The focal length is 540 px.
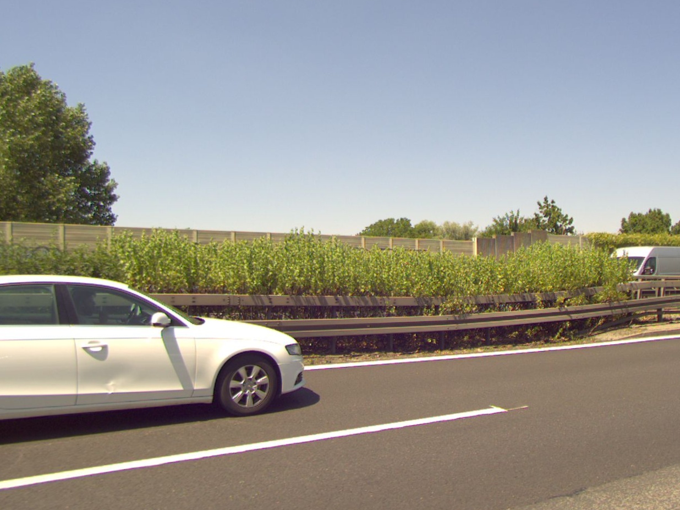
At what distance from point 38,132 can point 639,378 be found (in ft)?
113

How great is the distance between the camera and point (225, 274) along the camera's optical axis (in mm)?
9637

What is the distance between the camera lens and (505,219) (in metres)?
43.3

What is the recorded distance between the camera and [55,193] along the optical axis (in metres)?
33.2

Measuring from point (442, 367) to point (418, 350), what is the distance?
7.71 ft

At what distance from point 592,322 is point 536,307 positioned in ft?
8.00

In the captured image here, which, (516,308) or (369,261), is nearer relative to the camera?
(369,261)

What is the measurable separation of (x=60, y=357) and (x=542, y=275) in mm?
10845

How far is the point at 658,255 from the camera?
24196 mm

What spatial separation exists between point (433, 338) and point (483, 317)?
3.88ft

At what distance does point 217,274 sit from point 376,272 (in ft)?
10.3

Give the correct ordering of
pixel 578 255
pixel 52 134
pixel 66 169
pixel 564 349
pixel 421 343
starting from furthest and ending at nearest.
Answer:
1. pixel 66 169
2. pixel 52 134
3. pixel 578 255
4. pixel 421 343
5. pixel 564 349

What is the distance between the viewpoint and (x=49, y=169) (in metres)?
35.9

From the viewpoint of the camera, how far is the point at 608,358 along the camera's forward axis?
930cm

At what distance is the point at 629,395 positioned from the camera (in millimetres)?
6484

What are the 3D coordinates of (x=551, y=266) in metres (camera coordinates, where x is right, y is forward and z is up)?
(5.37, 13.41, -0.29)

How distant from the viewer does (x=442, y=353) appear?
10.1m

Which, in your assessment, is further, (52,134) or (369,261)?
(52,134)

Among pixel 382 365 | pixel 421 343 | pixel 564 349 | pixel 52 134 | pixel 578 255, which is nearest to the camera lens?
pixel 382 365

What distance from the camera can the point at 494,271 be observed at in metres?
12.5

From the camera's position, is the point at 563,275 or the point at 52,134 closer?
the point at 563,275

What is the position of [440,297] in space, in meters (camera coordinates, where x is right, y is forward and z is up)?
(2.16, 11.38, -0.88)

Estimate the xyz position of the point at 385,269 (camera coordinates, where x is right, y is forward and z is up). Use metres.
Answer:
(0.95, 11.12, -0.29)
